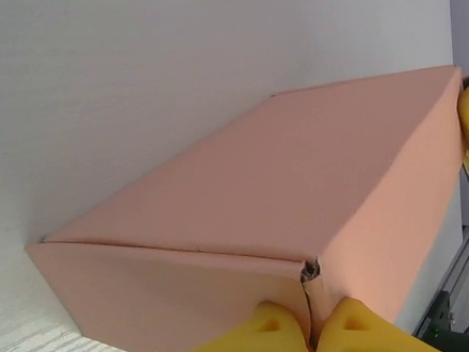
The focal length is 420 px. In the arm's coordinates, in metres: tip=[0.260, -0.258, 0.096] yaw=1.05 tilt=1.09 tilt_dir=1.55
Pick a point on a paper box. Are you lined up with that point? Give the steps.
Paper box: pixel (311, 204)
Spot straight below the gripper: (87, 279)
Gap right in the image ≈ 0.005 m
Gap up in the image ≈ 0.027 m
Image right, in the arm's axes = (cos(yaw), sin(yaw)) = (cos(1.05), sin(1.05)) = (0.498, 0.867)
Image up, in the arm's axes = (-sin(yaw), cos(yaw)) = (-0.867, 0.498)
Move = gap right · image right + gap up · image up = 0.005 · (0.498, 0.867) + 0.027 · (-0.867, 0.498) = (-0.021, 0.018) m
New position = tip + move = (0.260, -0.258) + (-0.021, 0.018) = (0.239, -0.240) m
Length of the move = √((-0.021)² + 0.018²) = 0.028 m
Lined up (within 0.02 m)? 0.028 ≥ 0.02, so no
